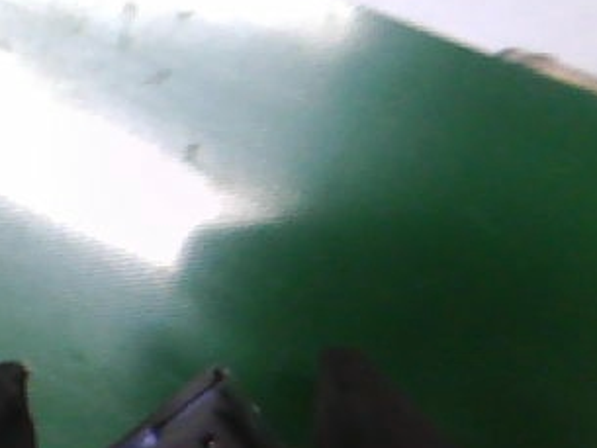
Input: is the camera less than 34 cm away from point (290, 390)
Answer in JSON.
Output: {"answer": true}
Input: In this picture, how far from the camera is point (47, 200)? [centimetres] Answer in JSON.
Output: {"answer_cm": 18.4}
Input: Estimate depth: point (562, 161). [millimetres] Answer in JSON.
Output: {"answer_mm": 185}
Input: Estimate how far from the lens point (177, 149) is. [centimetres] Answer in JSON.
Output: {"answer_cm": 18.4}
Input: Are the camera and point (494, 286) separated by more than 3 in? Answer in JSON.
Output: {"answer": true}
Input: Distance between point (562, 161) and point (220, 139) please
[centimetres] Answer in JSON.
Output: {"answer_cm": 6.3}
